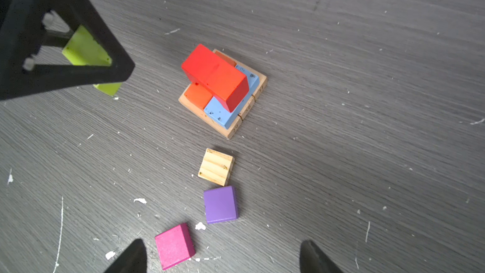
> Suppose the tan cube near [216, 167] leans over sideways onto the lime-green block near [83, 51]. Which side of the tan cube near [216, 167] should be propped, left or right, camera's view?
left
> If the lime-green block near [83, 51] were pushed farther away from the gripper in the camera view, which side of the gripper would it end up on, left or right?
left
